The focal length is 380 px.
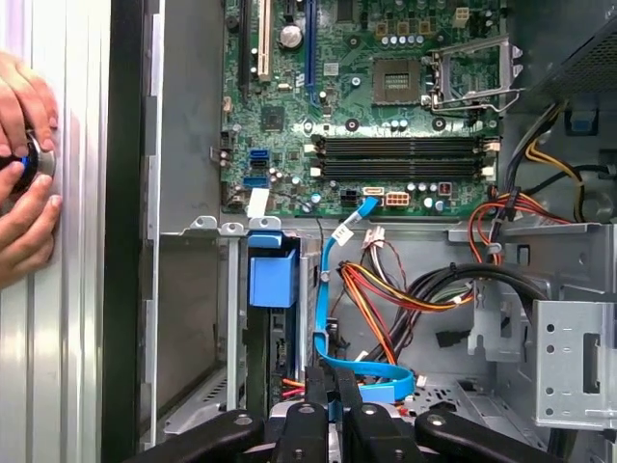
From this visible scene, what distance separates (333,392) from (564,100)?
304 mm

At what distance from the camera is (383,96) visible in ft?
1.104

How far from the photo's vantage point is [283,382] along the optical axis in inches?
7.95

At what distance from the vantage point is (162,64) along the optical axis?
0.666 feet

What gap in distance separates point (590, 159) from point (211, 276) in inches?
13.73

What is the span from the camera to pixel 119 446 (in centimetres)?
19.7

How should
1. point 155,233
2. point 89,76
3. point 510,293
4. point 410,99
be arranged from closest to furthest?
point 155,233 → point 510,293 → point 410,99 → point 89,76

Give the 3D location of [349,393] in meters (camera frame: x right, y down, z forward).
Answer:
(0.014, 0.054, 0.131)

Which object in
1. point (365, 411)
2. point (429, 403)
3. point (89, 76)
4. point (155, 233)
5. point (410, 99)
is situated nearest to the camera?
point (365, 411)

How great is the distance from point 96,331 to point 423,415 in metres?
0.379

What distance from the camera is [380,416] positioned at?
108mm

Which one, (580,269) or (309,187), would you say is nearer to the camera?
(580,269)

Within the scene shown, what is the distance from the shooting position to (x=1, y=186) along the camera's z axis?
0.351 meters

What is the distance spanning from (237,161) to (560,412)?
0.296m

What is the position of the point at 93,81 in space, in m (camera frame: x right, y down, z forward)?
(-0.221, -0.160, 0.389)

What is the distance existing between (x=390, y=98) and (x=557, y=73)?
0.126 m

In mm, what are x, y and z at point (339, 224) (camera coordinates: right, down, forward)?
(29, -11, 350)

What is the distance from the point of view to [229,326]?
210 millimetres

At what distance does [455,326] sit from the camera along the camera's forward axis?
13.45 inches

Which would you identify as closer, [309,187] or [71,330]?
[309,187]

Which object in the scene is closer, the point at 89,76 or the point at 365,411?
the point at 365,411

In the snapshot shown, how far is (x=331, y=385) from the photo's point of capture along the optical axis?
0.475 ft

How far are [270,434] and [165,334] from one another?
17.4cm
